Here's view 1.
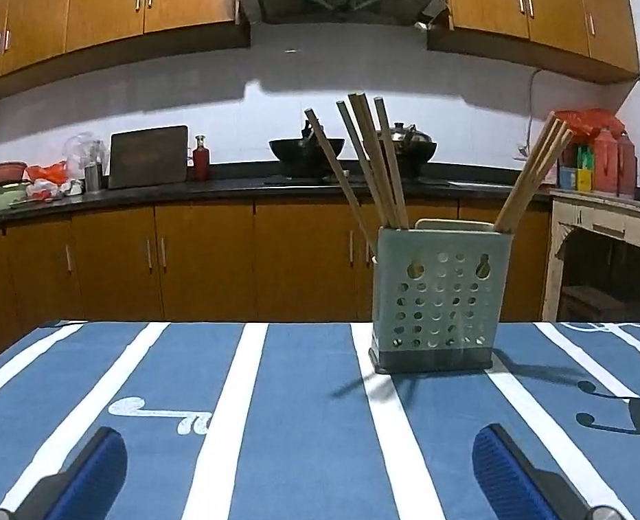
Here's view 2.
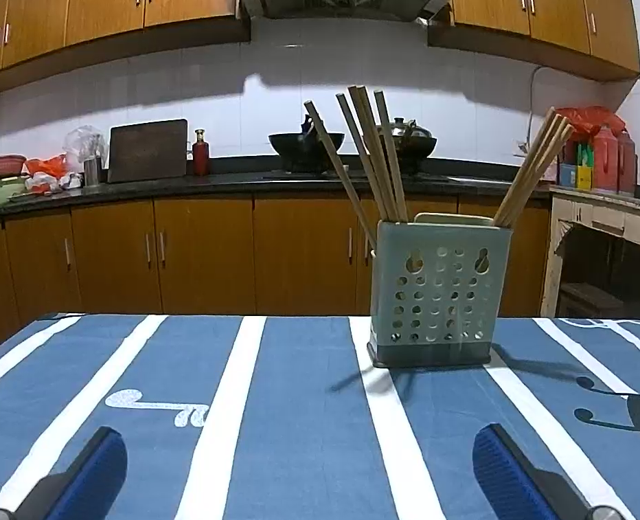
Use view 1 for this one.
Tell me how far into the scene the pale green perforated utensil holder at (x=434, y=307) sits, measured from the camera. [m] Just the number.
0.39

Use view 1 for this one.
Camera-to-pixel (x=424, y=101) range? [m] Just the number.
1.99

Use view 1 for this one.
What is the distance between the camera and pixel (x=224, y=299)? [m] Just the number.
1.58

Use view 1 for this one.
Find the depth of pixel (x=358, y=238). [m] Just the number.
1.55

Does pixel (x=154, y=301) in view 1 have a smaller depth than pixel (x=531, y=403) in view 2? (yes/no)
No

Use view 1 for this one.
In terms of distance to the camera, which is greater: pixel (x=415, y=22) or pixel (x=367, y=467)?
pixel (x=415, y=22)

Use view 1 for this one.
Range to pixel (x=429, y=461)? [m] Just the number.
0.27

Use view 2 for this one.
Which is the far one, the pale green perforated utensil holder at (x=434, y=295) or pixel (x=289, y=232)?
pixel (x=289, y=232)

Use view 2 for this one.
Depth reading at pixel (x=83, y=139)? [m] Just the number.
1.90

